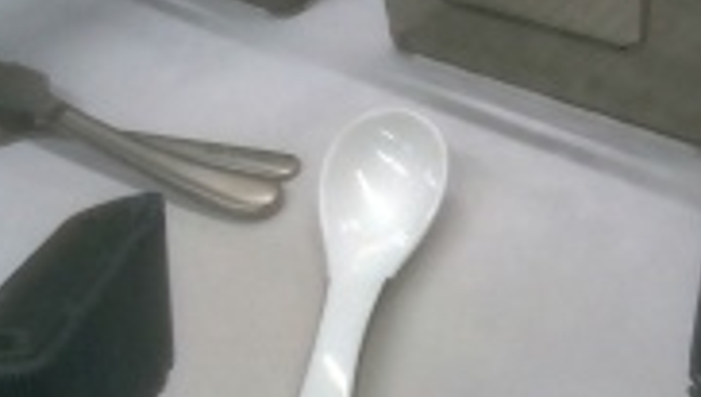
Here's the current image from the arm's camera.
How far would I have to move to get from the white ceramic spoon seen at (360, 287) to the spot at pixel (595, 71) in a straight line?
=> 11.3 cm
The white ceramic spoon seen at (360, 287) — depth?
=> 23.9 cm
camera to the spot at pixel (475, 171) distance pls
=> 28.6 cm
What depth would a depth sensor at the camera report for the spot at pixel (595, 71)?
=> 28.1 cm
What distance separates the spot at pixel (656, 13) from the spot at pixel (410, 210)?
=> 9.6 cm
